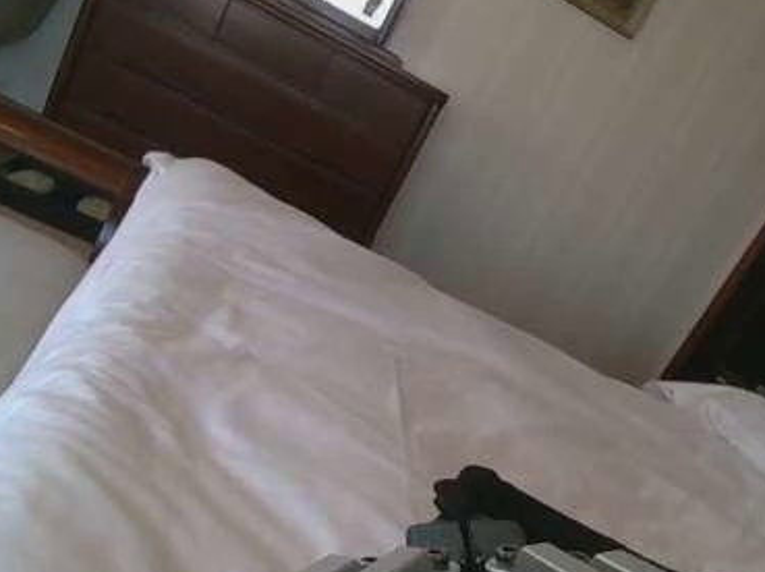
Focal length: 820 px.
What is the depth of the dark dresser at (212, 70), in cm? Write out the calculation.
True span ≈ 114.3 cm
Endpoints: (78, 18), (416, 151)
Span in pixels = √((416 − 78)² + (151 − 18)²) = 363 px
Distance = focal length × true span / span in pixels = 820 × 114.3 / 363 = 258.2 cm
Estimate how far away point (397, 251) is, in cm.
343.4
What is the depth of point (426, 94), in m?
2.742
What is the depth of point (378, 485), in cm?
68.1
